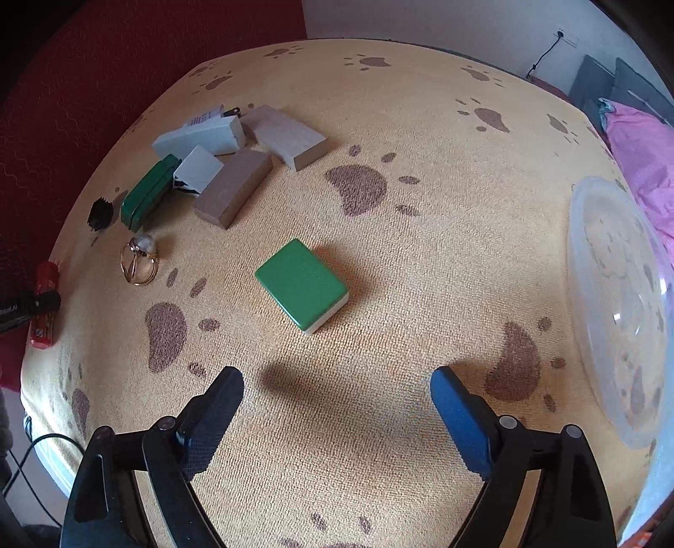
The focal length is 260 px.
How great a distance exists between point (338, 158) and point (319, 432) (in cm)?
17.3

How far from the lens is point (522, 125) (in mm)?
182

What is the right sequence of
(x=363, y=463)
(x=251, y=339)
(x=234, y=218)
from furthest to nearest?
(x=234, y=218), (x=251, y=339), (x=363, y=463)

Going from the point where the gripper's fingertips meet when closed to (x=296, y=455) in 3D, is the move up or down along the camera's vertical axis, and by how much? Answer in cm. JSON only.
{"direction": "down", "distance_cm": 4.3}

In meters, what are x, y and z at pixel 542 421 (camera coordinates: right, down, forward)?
(0.121, 0.073, 0.105)

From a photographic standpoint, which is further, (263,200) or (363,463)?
(263,200)

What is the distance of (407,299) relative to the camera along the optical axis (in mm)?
133

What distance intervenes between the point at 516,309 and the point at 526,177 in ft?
0.404

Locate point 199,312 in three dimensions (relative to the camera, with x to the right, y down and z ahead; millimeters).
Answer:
(-82, 9, 138)

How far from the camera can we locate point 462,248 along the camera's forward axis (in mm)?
140

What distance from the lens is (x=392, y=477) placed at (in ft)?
0.346

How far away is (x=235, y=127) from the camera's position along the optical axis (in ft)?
0.511

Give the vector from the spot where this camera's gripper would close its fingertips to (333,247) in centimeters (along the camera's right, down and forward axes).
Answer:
(-0.4, -6.4, 1.6)

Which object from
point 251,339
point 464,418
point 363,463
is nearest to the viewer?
point 464,418

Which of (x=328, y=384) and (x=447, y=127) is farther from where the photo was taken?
(x=447, y=127)

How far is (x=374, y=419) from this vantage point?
0.381ft

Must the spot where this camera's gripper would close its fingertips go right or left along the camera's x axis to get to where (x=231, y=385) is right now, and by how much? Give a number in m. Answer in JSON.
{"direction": "left", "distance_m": 0.046}

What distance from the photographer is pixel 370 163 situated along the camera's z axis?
0.164 meters

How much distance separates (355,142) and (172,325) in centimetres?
18.1

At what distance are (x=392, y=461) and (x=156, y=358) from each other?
15.0 centimetres

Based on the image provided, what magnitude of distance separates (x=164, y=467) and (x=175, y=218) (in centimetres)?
17.6

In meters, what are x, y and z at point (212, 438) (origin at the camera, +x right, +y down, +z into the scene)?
(-0.045, 0.051, 0.076)

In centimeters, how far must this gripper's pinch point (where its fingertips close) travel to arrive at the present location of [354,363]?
0.9

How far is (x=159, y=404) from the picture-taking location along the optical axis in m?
0.122

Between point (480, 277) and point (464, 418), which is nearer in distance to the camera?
point (464, 418)

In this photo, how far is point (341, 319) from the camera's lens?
132 millimetres

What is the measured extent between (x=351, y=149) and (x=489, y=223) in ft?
0.365
